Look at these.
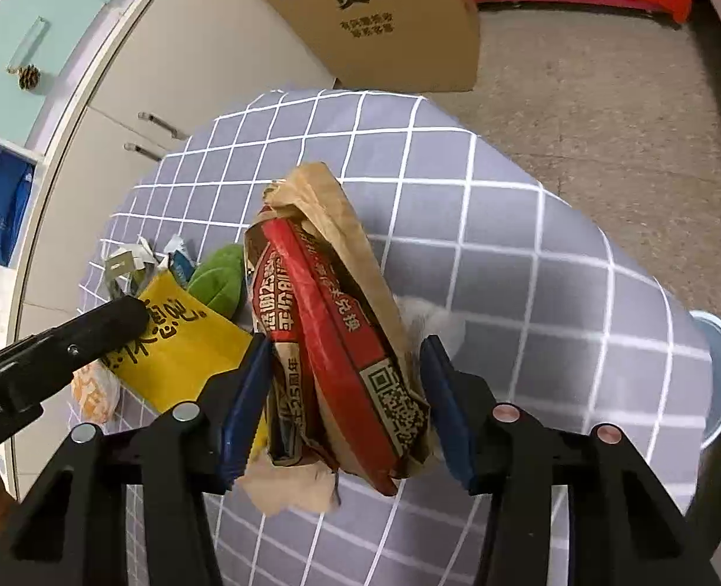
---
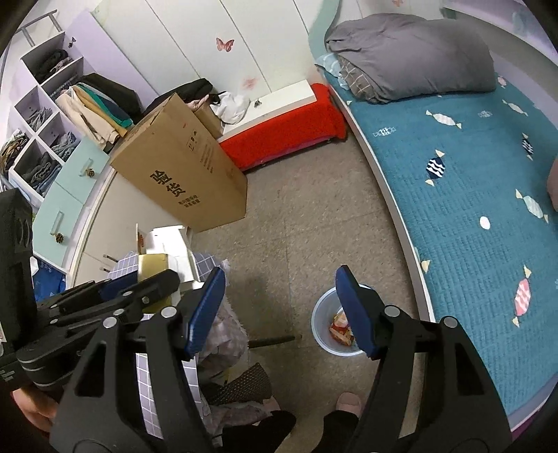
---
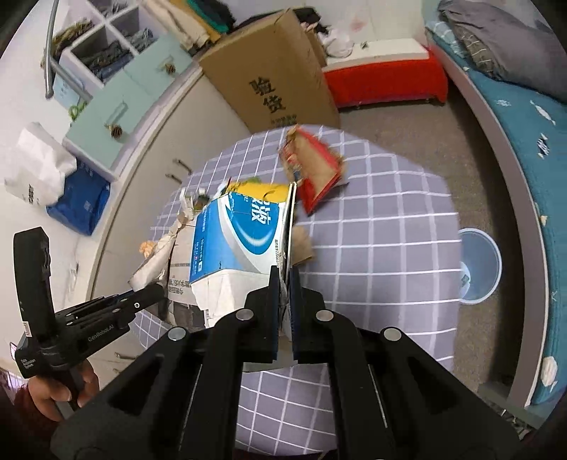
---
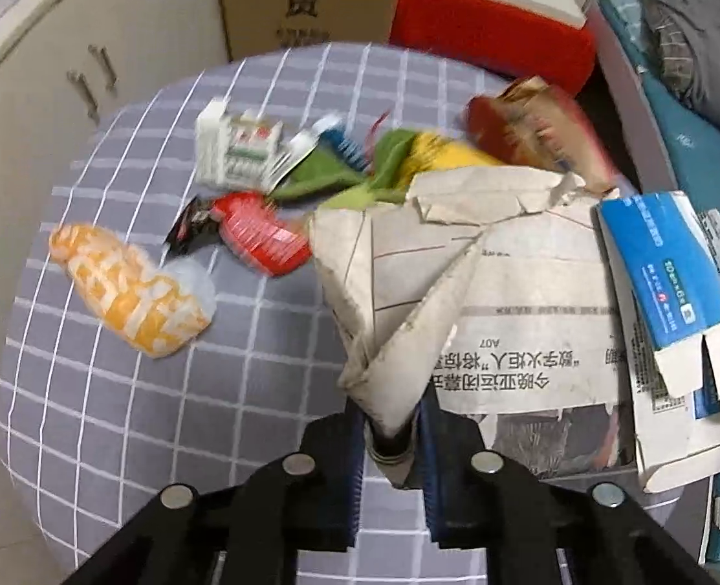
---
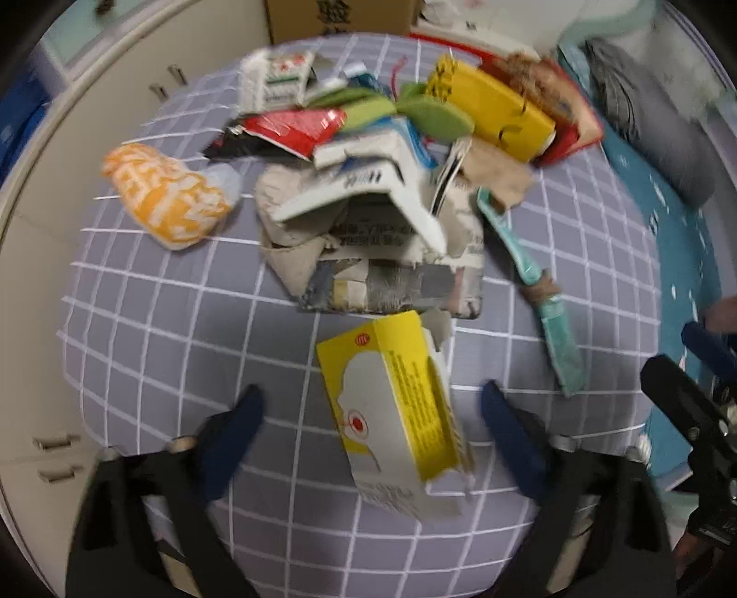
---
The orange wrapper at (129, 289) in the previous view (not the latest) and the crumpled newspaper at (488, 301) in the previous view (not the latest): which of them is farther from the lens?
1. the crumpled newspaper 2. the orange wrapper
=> 2
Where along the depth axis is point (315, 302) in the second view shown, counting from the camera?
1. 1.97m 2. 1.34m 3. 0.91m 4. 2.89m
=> 3
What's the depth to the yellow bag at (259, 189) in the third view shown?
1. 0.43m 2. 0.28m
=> 2
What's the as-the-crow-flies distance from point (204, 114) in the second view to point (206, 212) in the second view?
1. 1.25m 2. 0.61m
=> 2
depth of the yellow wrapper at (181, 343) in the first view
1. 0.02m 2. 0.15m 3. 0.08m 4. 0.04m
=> 2
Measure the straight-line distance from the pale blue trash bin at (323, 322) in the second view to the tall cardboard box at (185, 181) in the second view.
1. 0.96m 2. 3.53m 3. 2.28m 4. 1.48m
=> 1
